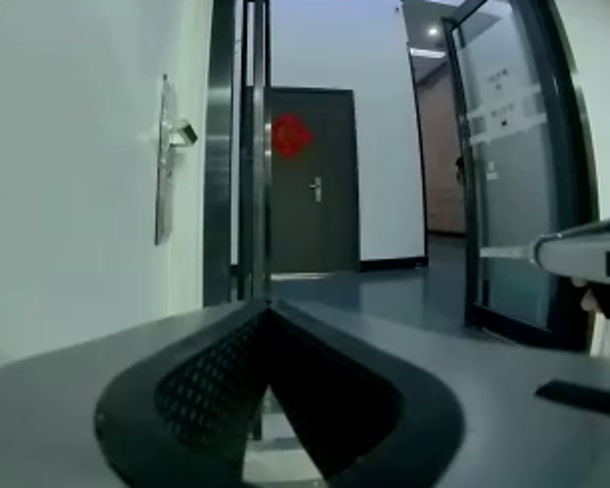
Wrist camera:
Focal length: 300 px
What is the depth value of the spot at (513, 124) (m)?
1.567 m.
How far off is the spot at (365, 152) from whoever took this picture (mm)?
3687 mm.
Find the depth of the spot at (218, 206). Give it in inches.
35.3 in.
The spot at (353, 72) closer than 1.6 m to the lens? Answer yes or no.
No.
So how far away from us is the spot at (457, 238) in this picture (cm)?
462.0 cm.
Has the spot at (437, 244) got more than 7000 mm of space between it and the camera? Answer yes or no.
No.
